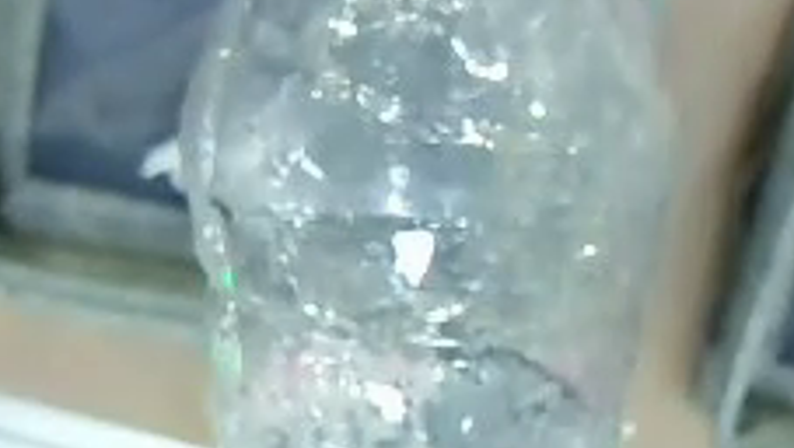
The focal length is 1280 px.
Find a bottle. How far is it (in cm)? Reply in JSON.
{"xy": [421, 155], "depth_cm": 10.3}
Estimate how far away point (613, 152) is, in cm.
10.7
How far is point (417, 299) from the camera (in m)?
0.10
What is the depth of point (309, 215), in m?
0.11
